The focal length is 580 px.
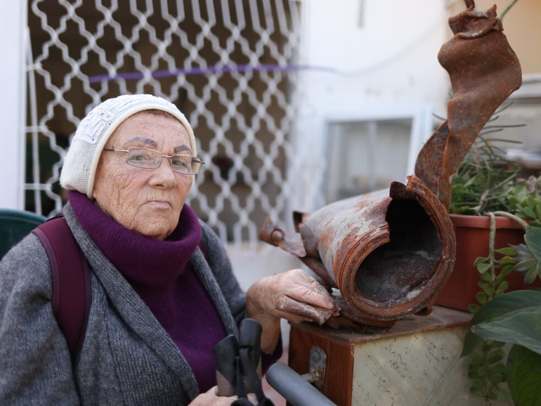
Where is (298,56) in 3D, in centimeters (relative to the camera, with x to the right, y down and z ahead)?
(15, -78, 309)

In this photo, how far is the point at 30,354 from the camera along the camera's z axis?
1017 millimetres

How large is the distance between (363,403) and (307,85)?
227 cm

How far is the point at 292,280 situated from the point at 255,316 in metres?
0.26

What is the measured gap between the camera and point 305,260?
1240mm

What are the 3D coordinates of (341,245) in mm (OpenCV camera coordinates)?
(124, 74, 1018)

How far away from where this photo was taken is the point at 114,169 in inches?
47.0

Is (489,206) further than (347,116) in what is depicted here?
No

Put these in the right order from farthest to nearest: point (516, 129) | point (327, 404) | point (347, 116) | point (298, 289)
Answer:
point (347, 116) > point (516, 129) > point (298, 289) > point (327, 404)

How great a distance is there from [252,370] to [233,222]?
12.0 ft

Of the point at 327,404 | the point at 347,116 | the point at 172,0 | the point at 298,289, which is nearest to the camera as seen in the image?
the point at 327,404

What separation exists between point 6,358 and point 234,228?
2179mm

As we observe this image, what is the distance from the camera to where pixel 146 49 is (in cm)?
497

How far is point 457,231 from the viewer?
4.03 ft

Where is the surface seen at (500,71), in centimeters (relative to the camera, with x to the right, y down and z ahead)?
(43, -25, 109)

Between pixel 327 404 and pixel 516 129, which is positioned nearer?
pixel 327 404

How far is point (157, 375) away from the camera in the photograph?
1149mm

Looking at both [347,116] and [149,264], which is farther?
[347,116]

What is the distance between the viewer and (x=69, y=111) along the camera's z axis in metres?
2.71

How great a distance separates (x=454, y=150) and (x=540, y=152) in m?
1.46

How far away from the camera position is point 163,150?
1219 mm

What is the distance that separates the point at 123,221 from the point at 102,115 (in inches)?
8.7

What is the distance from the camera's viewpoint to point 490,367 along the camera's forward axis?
3.85 ft
